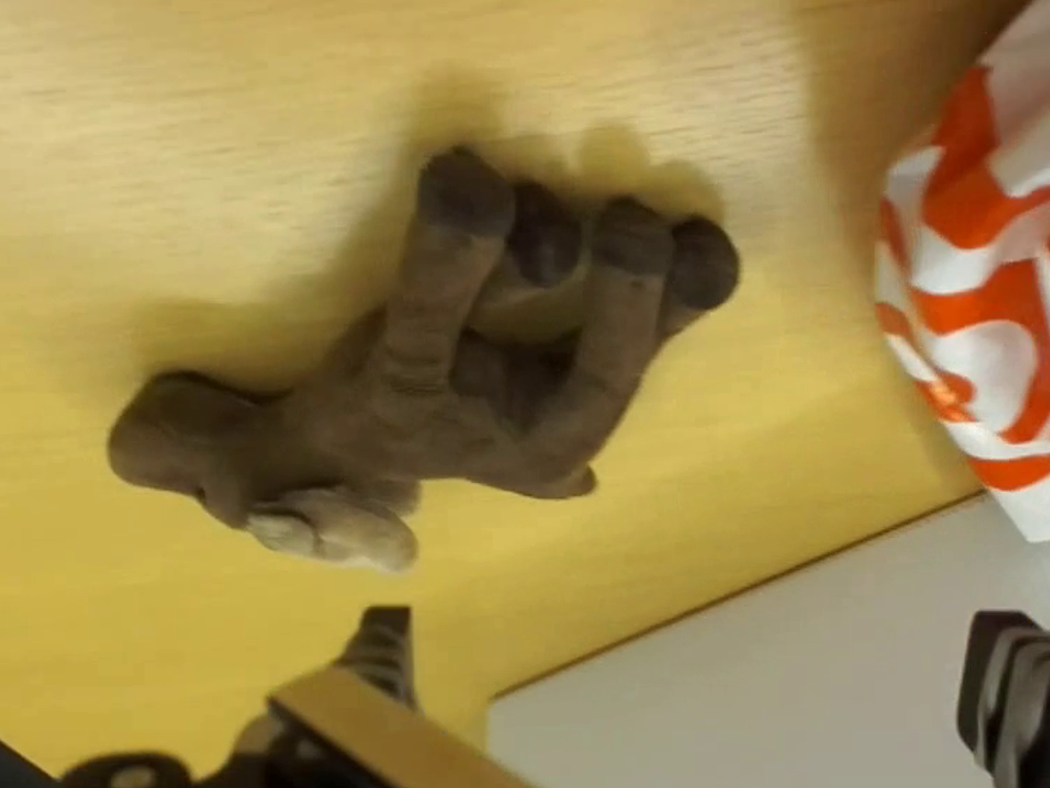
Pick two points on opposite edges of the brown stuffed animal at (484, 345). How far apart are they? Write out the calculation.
Actual span ≈ 19.0 cm
Endpoints: (246, 533), (657, 210)
Span in pixels = √((657 − 246)² + (533 − 210)²) = 523 px
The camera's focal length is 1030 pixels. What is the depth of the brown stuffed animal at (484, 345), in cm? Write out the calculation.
Depth = focal length × actual span ÷ span in pixels = 1030 × 19.0 ÷ 523 = 37.4 cm
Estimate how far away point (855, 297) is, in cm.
39.8
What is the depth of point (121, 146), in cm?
32.7
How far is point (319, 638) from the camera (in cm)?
58.8
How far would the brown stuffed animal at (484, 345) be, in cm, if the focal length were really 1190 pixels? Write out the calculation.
Depth = focal length × actual span ÷ span in pixels = 1190 × 19.0 ÷ 523 = 43.2 cm
